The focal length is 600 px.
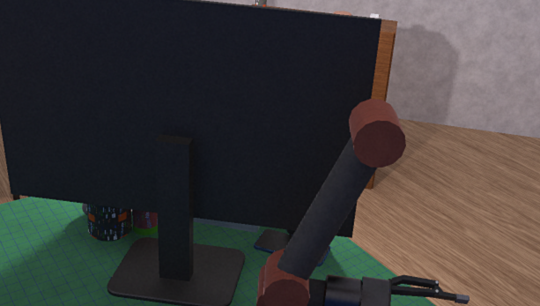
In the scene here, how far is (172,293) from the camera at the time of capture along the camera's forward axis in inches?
41.28

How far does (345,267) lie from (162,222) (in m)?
0.36

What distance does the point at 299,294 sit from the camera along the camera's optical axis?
0.85m

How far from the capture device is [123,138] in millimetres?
1000

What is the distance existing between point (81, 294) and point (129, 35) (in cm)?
45.4

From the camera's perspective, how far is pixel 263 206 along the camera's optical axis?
101.7cm

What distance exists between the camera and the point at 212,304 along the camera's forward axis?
1.03 m

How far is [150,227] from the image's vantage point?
1209 millimetres

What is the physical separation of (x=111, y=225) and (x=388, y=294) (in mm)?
555

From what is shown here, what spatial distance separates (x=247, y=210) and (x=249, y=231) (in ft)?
0.75

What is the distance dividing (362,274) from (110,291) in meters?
0.46

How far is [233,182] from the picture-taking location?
39.57 inches

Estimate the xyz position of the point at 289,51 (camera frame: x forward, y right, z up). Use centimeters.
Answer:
(89.0, 2.9, 15.0)

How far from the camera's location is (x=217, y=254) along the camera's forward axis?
45.38 inches

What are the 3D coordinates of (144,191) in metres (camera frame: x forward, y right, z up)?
(1.041, -0.214, -0.066)

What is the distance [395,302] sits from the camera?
106.8cm

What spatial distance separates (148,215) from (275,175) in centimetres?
33.5

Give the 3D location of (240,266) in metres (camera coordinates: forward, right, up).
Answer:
(1.122, -0.054, -0.211)
